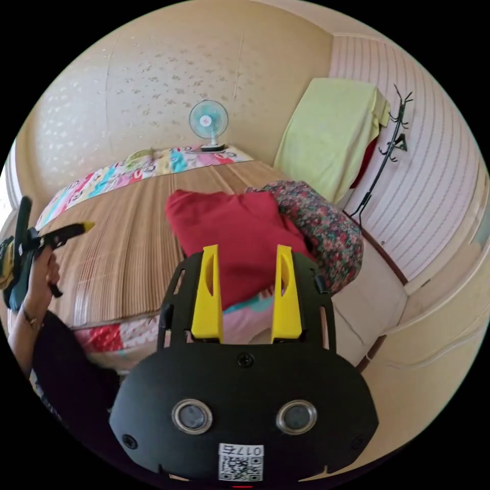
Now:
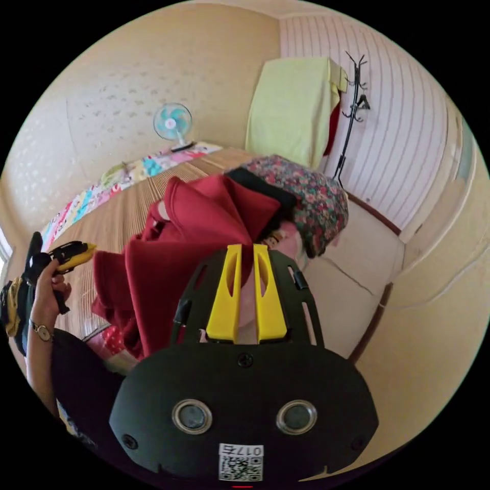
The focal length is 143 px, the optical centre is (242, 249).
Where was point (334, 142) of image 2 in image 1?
[363, 175]
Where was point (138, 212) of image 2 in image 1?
[151, 208]
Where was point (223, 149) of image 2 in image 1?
[251, 161]
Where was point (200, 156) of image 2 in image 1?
[228, 163]
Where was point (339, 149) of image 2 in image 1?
[367, 185]
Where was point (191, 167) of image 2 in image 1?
[215, 173]
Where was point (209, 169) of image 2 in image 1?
[232, 181]
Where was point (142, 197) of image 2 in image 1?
[160, 193]
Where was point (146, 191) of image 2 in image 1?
[165, 188]
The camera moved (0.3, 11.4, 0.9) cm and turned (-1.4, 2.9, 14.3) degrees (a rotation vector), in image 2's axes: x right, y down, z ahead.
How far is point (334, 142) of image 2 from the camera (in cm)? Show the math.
In image 1: (363, 175)
Lens distortion: too large to triangulate
Depth: about 165.0 cm
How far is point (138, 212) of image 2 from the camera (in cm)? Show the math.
In image 1: (151, 208)
Lens distortion: too large to triangulate
Depth: about 65.7 cm
